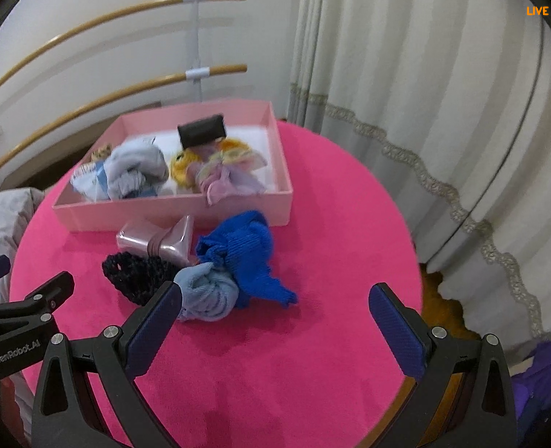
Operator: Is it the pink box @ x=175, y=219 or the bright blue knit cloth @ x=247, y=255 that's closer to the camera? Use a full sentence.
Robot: Of the pink box @ x=175, y=219 and the bright blue knit cloth @ x=247, y=255, nearest the camera position is the bright blue knit cloth.
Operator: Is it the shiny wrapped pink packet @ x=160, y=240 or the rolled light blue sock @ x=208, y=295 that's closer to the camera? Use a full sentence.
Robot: Of the shiny wrapped pink packet @ x=160, y=240 and the rolled light blue sock @ x=208, y=295, the camera is closer to the rolled light blue sock.
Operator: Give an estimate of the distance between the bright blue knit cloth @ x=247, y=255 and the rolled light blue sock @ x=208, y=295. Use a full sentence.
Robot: Measured in 3D, the distance from the bright blue knit cloth @ x=247, y=255 to the rolled light blue sock @ x=208, y=295 is 41 millimetres.
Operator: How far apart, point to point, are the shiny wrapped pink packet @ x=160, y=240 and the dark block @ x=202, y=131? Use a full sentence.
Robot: A straight line from the shiny wrapped pink packet @ x=160, y=240 to the dark block @ x=202, y=131 would be 130 millimetres long.
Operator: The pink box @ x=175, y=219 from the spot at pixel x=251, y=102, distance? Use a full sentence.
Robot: The spot at pixel x=251, y=102 lies at a distance from the pink box @ x=175, y=219 of about 257 millimetres.
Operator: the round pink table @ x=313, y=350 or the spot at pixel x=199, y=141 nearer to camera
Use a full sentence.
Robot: For the round pink table @ x=313, y=350 versus the spot at pixel x=199, y=141, closer to the camera is the round pink table @ x=313, y=350.
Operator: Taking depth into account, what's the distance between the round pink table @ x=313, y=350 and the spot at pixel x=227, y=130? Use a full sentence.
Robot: The straight-line distance between the round pink table @ x=313, y=350 and the spot at pixel x=227, y=130 is 352 millimetres.
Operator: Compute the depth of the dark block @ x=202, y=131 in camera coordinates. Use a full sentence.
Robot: From where the picture was taken, the dark block @ x=202, y=131 is about 227 millimetres away.
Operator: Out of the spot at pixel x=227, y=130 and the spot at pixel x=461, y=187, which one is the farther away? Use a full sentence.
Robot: Between the spot at pixel x=227, y=130 and the spot at pixel x=461, y=187, the greater distance from the camera belongs to the spot at pixel x=461, y=187.
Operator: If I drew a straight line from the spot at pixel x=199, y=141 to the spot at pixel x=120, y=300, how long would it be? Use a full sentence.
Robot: Measured in 3D, the distance from the spot at pixel x=199, y=141 to the spot at pixel x=120, y=300 is 187 millimetres.
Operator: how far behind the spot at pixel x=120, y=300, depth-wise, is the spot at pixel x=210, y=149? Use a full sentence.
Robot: Along the optical axis, the spot at pixel x=210, y=149 is offset behind the spot at pixel x=120, y=300 by 71 millimetres.
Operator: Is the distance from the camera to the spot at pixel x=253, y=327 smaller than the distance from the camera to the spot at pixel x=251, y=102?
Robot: Yep
